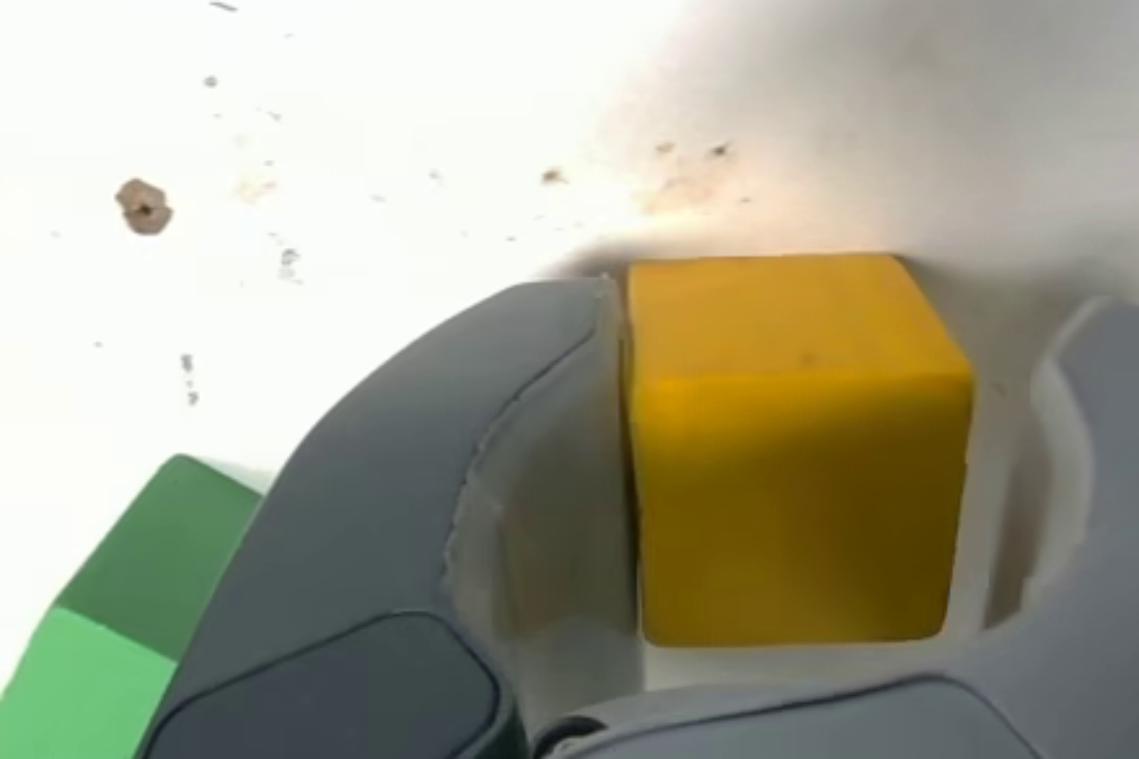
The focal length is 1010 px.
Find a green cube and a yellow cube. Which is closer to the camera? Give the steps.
Green cube: at (110, 641), depth: about 13.5 cm
Yellow cube: at (796, 446), depth: about 11.5 cm
Depths: 11.5 < 13.5
Answer: yellow cube
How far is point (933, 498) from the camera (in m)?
0.118
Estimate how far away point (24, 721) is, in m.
0.142
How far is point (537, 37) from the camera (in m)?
0.137
